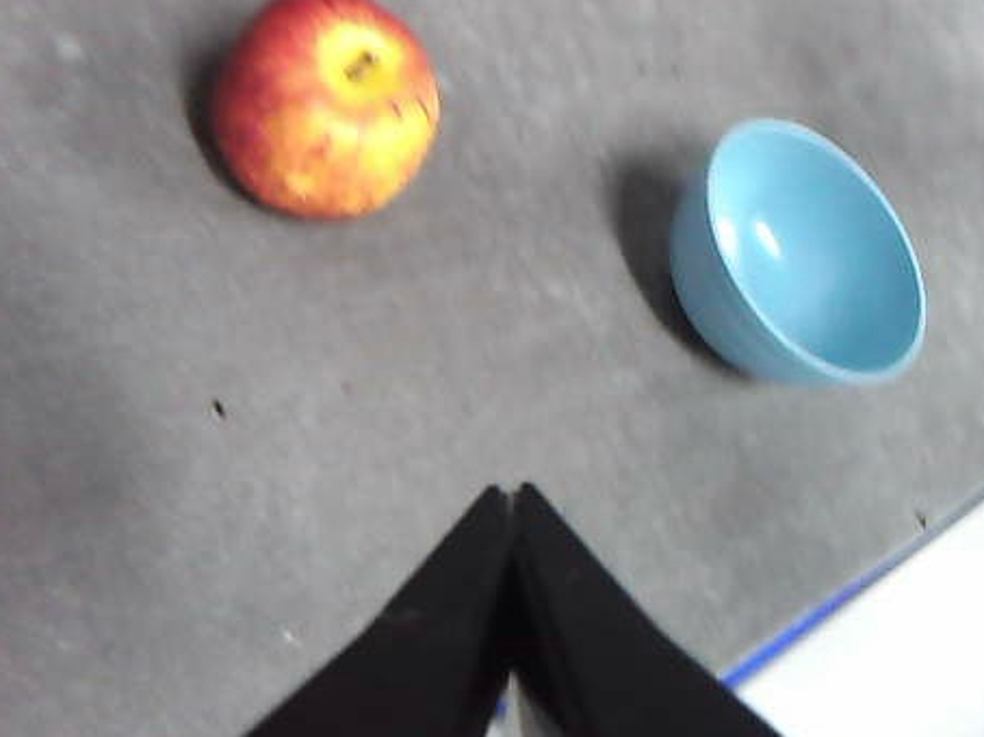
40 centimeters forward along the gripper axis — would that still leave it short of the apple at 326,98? no
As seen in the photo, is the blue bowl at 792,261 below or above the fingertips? above
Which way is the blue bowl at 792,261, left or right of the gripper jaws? right
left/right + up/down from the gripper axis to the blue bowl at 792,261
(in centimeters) right: 13.5 / down: 9.0
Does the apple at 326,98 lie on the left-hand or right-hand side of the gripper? left
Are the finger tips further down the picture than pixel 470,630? no
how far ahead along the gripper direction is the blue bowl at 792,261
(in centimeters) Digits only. 34.5
